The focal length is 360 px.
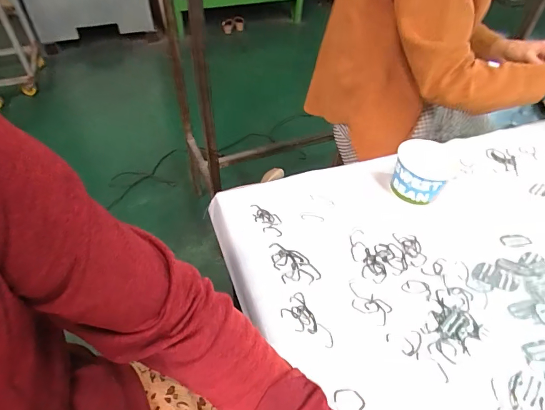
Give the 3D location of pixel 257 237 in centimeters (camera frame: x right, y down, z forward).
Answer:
(-2.4, 5.1, 54.9)

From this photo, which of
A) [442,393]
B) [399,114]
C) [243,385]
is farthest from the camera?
[399,114]

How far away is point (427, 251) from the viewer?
21.22 inches

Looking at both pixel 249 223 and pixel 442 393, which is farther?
pixel 249 223

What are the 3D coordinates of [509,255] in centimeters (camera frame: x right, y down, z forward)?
(35.6, 7.6, 54.7)

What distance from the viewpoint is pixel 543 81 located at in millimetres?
680

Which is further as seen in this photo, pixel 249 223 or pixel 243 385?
pixel 249 223

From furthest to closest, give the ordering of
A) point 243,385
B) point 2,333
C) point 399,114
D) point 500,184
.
1. point 399,114
2. point 500,184
3. point 243,385
4. point 2,333

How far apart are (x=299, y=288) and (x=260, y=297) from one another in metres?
0.054

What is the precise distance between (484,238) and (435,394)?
271 mm

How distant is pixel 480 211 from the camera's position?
609 mm

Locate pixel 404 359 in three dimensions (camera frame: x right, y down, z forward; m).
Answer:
(0.157, 0.184, 0.430)

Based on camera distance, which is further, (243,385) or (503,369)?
(503,369)

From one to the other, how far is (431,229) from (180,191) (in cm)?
135.0

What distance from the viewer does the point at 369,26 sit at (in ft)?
2.267

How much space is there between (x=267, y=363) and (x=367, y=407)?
153mm

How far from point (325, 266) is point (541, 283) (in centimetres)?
29.7

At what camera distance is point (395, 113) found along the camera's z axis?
2.555 ft

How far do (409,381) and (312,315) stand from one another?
0.427ft

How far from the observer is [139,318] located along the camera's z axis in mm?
272

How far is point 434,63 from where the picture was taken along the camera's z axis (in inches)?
25.94

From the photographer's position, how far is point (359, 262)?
523 millimetres

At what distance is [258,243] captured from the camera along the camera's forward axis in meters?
0.538
